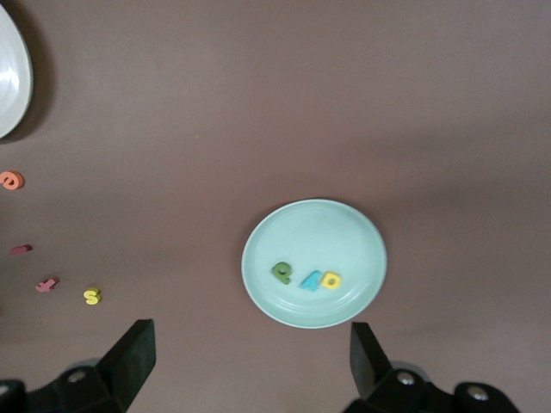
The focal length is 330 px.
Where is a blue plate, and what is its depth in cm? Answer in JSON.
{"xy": [320, 236], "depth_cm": 46.7}
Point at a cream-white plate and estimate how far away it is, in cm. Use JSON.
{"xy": [15, 70], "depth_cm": 40.5}
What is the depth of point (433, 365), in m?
0.537
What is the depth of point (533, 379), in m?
0.541
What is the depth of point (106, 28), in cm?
39.6
